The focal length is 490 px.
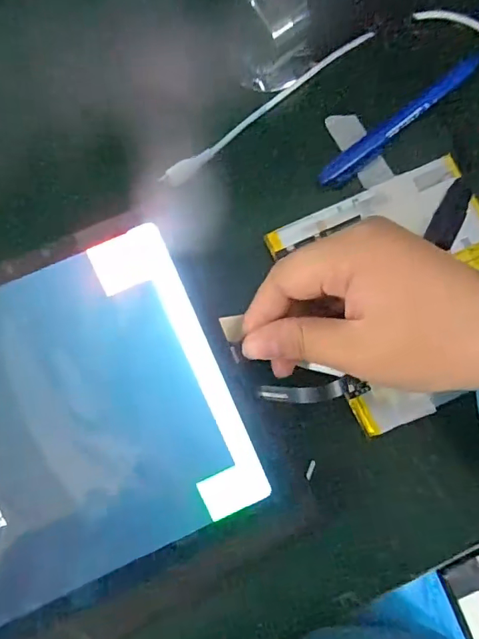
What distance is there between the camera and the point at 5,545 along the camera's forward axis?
213mm

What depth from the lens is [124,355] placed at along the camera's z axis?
0.212 metres

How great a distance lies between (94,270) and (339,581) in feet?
0.634

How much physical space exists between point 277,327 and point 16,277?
0.360 ft

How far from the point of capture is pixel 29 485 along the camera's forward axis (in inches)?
8.33

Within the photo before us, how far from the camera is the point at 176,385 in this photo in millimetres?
219

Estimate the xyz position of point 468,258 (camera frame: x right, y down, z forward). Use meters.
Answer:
(0.133, -0.035, 0.285)

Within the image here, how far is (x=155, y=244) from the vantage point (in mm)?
207

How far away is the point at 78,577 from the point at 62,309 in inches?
4.82

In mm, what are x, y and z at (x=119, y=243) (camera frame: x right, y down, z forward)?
(-50, -32, 203)

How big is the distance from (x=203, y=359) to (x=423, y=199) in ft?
0.555

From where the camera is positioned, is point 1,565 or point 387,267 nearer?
point 387,267

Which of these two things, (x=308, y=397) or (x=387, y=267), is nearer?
(x=387, y=267)

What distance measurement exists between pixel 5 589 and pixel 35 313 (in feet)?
0.404

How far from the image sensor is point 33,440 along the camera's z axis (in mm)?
209

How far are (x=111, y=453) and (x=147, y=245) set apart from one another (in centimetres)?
9.4

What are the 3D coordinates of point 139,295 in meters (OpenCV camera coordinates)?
(-0.043, -0.010, 0.209)

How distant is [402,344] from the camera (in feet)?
0.619

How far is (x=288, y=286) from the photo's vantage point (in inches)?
8.09

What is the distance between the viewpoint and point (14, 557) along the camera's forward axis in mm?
214

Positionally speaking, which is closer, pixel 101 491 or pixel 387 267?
pixel 387 267
